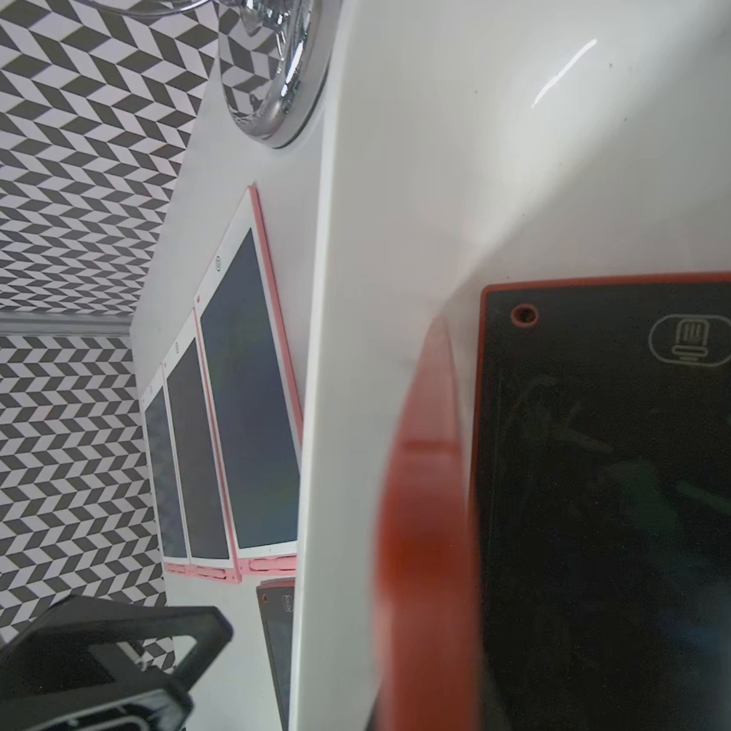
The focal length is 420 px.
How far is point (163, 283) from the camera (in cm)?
56.3
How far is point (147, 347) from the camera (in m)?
0.65
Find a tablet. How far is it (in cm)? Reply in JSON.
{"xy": [241, 332], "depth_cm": 36.1}
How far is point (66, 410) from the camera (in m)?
0.74
